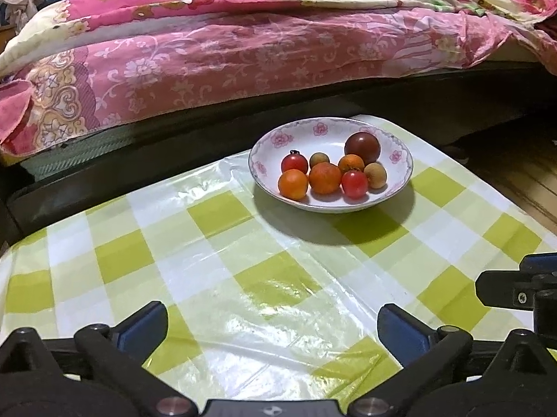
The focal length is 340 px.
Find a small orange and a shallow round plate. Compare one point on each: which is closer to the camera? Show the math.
Small orange: pixel (325, 176), depth ≈ 33.8 cm
Shallow round plate: pixel (308, 135), depth ≈ 42.4 cm
Comparison: 33.8 < 42.4
Answer: small orange
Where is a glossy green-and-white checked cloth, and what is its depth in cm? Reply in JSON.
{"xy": [273, 292], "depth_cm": 27.6}
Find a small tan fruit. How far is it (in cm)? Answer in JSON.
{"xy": [376, 174], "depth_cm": 34.0}
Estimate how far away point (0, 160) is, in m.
0.313
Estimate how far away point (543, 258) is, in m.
0.143
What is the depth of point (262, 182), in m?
0.341
